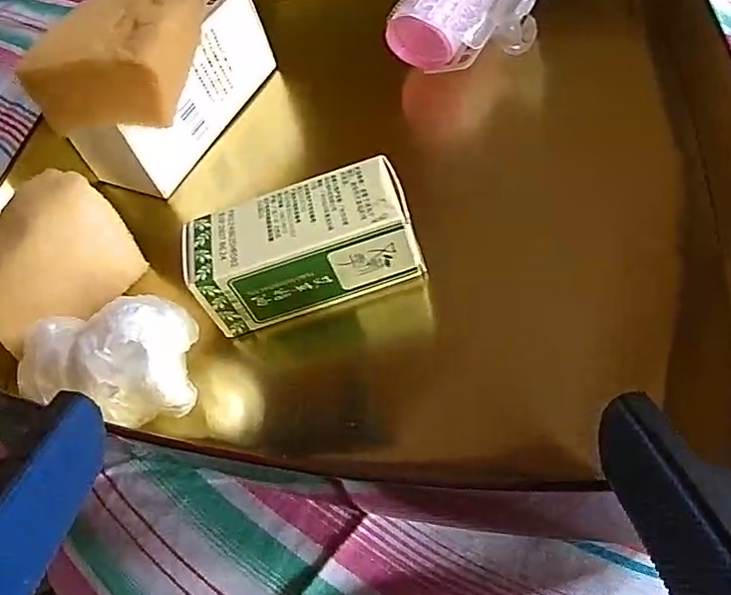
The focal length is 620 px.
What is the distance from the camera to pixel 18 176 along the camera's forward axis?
0.773 feet

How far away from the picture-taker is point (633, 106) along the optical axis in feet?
0.755

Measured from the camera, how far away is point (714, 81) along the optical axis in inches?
7.21

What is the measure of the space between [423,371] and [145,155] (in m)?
0.148

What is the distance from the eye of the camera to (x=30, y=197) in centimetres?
20.5

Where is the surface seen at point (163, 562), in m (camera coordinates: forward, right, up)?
(0.182, -0.065, -0.089)

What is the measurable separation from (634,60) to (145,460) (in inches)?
10.16

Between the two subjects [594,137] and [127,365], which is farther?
[594,137]

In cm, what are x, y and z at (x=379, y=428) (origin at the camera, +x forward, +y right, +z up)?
(19.1, 0.4, -4.1)

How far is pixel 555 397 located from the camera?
0.597 feet

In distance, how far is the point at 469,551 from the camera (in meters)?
0.165

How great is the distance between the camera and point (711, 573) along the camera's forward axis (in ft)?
0.237

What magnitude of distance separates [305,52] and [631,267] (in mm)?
201

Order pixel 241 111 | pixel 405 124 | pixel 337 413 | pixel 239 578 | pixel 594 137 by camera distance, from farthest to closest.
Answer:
1. pixel 241 111
2. pixel 405 124
3. pixel 594 137
4. pixel 337 413
5. pixel 239 578

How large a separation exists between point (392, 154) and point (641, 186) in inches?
3.99

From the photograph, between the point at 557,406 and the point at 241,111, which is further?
the point at 241,111

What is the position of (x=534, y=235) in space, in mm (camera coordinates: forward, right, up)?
(212, 60, 21)

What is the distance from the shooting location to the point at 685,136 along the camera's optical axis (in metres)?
0.216

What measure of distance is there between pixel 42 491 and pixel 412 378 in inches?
5.06

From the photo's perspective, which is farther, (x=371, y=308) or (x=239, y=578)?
(x=371, y=308)

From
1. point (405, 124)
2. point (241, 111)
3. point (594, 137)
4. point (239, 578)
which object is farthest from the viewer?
point (241, 111)

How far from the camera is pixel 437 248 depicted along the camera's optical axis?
22.0 centimetres

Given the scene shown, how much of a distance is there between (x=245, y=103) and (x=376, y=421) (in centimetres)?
17.8
